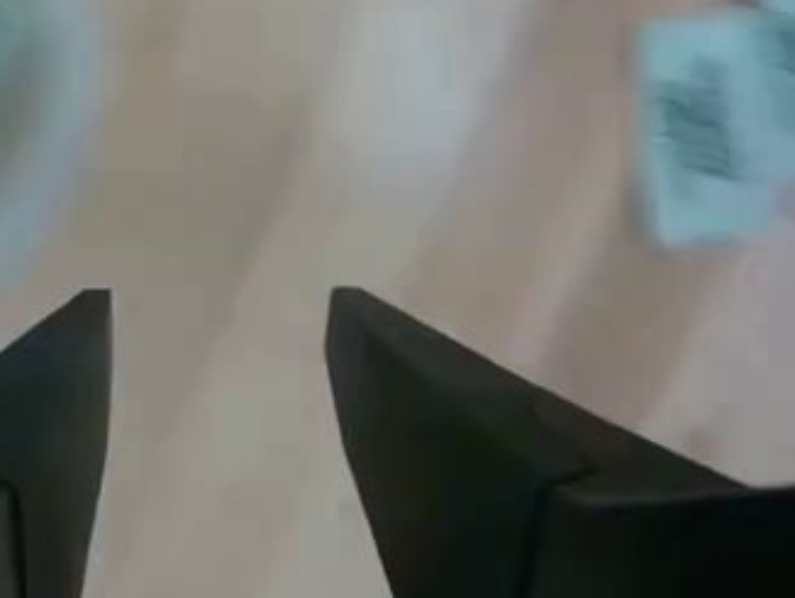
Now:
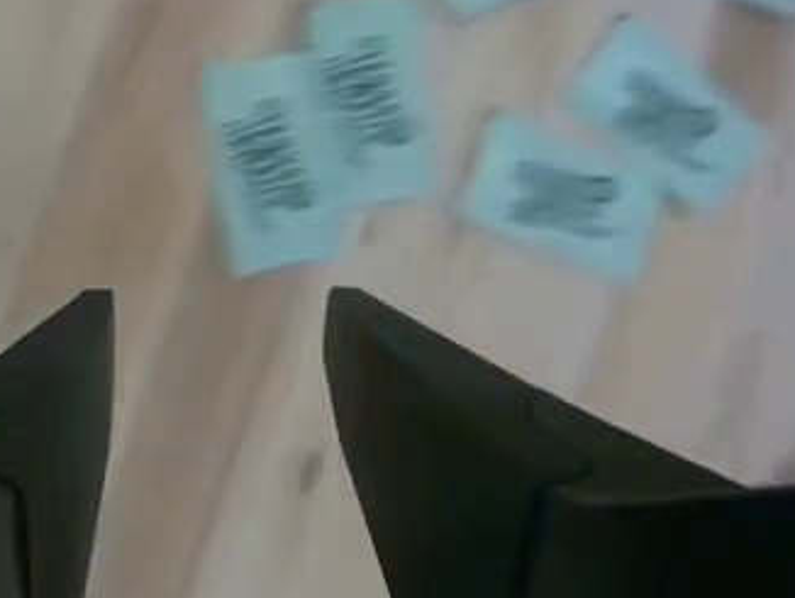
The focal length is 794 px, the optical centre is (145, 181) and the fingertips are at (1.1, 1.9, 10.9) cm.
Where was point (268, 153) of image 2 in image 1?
[701, 117]
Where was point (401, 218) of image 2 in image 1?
out of view
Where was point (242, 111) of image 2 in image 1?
[678, 70]
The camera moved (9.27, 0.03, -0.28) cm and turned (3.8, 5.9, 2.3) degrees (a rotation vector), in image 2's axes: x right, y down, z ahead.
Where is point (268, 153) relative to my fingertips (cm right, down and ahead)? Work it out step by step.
Same point in image 1: (701, 117)
Lens distortion: small
With the camera's turn undone = (701, 117) rotated by (-3.8, -5.9, -2.3) degrees = (583, 153)
Disparity in x = 583 - 268 = 315 px
Pixels from centre = 583 - 145 = 438 px
Depth = (focal length · move right - pixels from centre · move ahead) / disparity = (794 · 9.27 - 438 · (-0.28)) / 315 = (7360.38 - (-122.64)) / 315 = 7483.02 / 315 = 23.8 cm
Right of the camera = (x - centre x) · depth / focal length = (268 - 145) · 23.8 / 794 = 3.7 cm
Down from the camera = (y - centre y) · depth / focal length = (153 - 181) · 23.8 / 794 = -0.8 cm
From the fingertips = (right, down, depth) - fingertips = (3.7, -0.8, 23.8) - (1.1, 1.9, 10.9) = (2.6, -2.7, 12.9) cm
If I closed now, would that point be between the fingertips? no
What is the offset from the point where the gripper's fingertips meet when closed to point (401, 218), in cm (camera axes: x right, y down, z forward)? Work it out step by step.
Same point in image 1: out of view, so can't triangulate
Estimated depth ≈ 23.9 cm
Right of the camera = (x - centre x) · depth / focal length = (401 - 145) · 23.9 / 794 = 7.7 cm
Down from the camera = (y - centre y) · depth / focal length = (218 - 181) · 23.9 / 794 = 1.1 cm
From the fingertips = (right, down, depth) - fingertips = (7.7, 1.1, 23.9) - (1.1, 1.9, 10.9) = (6.6, -0.8, 13.0) cm
If I closed now, would that point be between the fingertips? no
